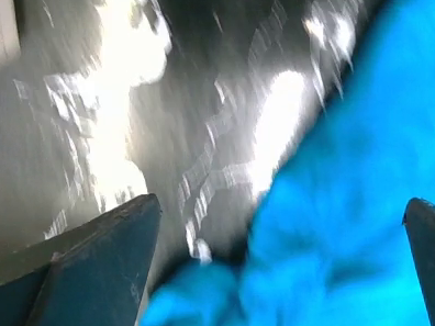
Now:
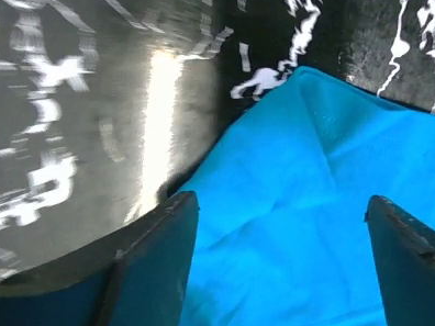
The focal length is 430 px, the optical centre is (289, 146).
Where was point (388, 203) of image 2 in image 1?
on the gripper
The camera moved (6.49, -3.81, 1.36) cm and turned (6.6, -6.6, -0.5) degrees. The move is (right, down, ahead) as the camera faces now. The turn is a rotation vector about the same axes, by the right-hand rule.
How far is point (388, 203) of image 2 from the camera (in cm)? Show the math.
Same point in image 1: it moves with the camera, so can't triangulate
Estimated depth ≈ 13.4 cm
